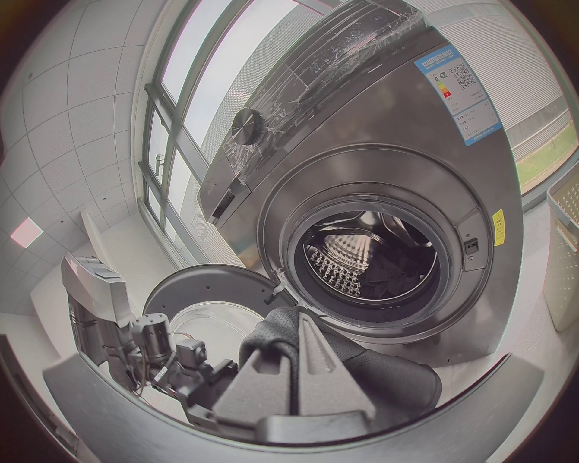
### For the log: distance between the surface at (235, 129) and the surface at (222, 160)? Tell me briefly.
8.3 centimeters or so.

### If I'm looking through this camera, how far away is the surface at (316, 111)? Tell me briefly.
16.5 centimeters.

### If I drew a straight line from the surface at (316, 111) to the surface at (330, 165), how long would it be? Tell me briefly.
7.4 centimeters

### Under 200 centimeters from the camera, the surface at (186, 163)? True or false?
true

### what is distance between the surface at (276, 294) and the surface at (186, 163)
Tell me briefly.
I'd say 147.2 centimeters.

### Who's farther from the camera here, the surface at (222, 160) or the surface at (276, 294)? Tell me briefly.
It would be the surface at (276, 294).

